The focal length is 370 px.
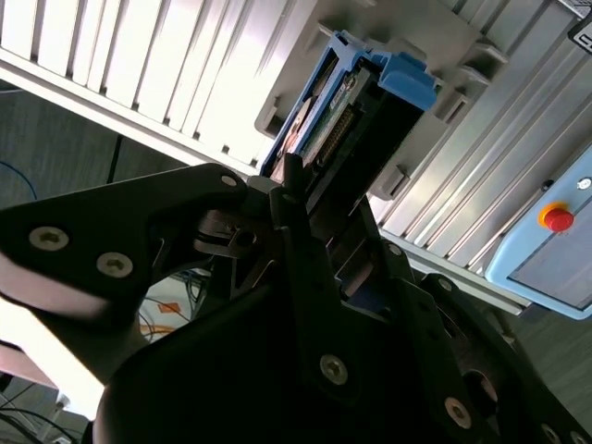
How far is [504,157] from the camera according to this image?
468 mm

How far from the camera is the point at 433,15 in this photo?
38.3cm

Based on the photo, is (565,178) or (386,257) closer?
(386,257)

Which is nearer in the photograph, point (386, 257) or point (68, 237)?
point (68, 237)

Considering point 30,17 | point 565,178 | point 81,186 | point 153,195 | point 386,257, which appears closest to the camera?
point 153,195

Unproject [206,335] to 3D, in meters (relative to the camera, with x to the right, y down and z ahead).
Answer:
(-0.017, 0.022, 0.069)

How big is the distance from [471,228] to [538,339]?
1.748 metres

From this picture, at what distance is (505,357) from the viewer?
98mm

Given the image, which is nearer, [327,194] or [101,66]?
[327,194]

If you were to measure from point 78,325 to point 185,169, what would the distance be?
0.052 m

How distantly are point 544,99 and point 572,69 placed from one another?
0.038 m

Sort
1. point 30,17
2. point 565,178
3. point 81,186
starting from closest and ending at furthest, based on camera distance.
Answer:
point 30,17, point 565,178, point 81,186

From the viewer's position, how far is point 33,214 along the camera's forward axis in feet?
0.235

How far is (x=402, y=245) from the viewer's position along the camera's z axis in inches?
21.20

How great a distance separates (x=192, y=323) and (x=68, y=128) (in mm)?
1542

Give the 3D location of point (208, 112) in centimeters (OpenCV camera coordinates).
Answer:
(-10.6, -13.2, 44.8)

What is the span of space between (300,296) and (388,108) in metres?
0.071

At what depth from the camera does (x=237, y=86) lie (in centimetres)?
43.1

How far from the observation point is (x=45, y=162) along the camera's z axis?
140.6cm

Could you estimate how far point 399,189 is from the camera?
463 mm

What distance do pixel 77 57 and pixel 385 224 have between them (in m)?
0.439

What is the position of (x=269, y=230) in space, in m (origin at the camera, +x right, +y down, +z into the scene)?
(-0.008, 0.003, 0.109)

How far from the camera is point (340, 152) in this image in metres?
0.130
